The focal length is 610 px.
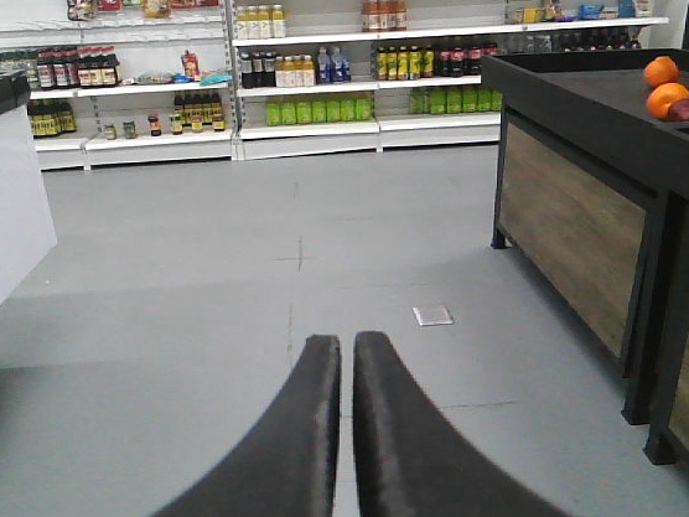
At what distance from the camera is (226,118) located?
4.078m

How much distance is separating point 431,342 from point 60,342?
46.21 inches

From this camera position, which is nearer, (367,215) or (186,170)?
(367,215)

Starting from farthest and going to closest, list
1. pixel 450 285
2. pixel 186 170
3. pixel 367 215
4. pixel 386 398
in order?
pixel 186 170
pixel 367 215
pixel 450 285
pixel 386 398

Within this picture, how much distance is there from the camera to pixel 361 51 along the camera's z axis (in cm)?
404.2

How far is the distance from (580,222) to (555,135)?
0.931 ft

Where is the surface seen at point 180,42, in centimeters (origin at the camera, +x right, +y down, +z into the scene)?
(-106.8, -140.3, 393.4)

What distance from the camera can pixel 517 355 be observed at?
1803mm

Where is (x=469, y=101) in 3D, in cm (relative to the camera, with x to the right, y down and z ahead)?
(83.2, -105.5, 407.1)

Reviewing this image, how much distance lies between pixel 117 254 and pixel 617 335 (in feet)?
6.443

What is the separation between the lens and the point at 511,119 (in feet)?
7.137

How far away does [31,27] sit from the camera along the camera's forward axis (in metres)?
3.830

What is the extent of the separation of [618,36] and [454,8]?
1.075 m

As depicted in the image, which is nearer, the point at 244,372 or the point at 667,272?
the point at 667,272

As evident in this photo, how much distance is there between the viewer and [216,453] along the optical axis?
58.72 inches

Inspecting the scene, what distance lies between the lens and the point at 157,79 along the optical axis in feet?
12.440

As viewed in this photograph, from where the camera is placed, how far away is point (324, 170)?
363.3 cm
